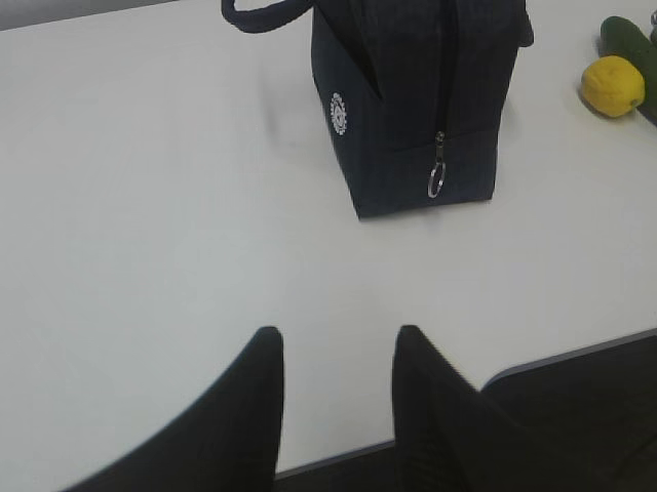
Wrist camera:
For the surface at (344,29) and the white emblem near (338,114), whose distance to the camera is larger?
The white emblem near (338,114) lies farther out.
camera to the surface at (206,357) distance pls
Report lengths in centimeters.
The camera is 35.0 cm from the surface at (206,357).
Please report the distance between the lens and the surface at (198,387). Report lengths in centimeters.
The camera is 33.7 cm from the surface at (198,387).
